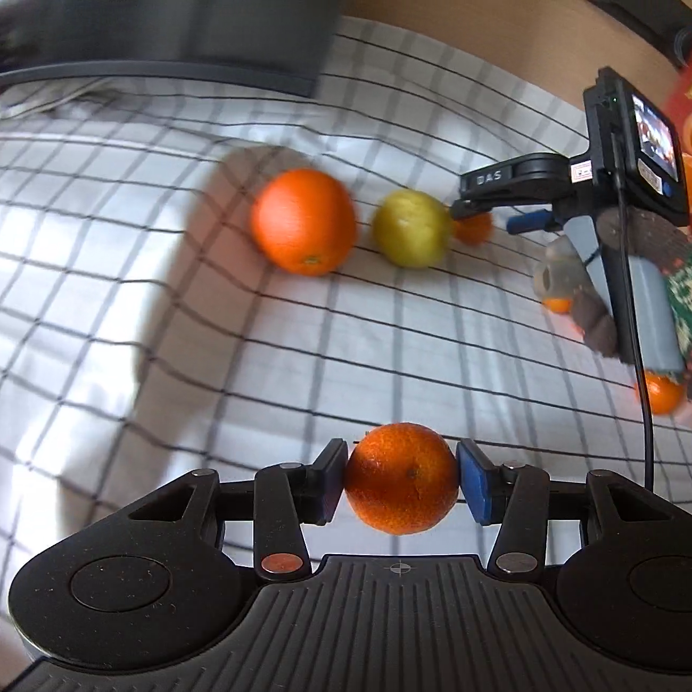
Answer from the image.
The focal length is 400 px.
Going by the picture, should the checked cloth at 132,298 be shifted right or left to make it more off-centre?
left
Would the right arm have the shorter reach to the checked cloth at 132,298, if arms stood at the photo's left and right edges?
no
Trimming the image from the top edge downward, which of the mandarin at 401,478 or the lemon stays visible longer?
the mandarin
